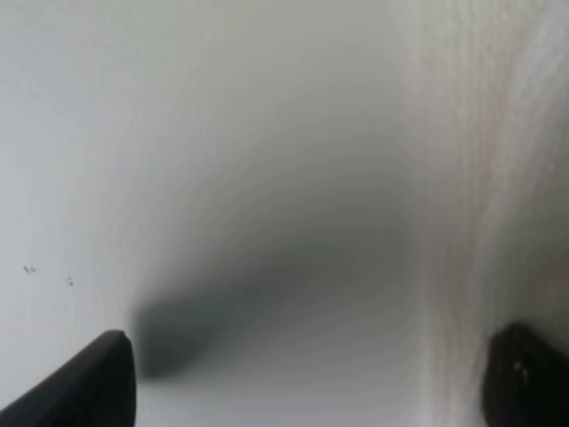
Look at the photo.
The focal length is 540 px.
In this image, the depth of the spot at (x=233, y=59) is roughly 11.1 cm.
The scene depth at the spot at (x=71, y=222) is 12.3 cm.
The spot at (x=71, y=222) lies at a distance from the spot at (x=440, y=374) of about 9.3 cm.
The scene depth at the spot at (x=201, y=64) is 11.2 cm.
The camera is separated from the spot at (x=78, y=366) by 9.2 cm.
